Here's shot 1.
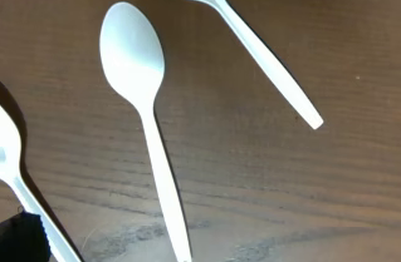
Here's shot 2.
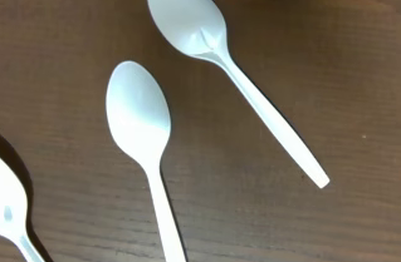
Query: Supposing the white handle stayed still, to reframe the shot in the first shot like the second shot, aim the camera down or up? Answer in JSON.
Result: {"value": "up"}
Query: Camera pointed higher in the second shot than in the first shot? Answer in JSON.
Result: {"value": "yes"}
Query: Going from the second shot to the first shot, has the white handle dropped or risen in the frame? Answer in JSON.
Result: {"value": "risen"}
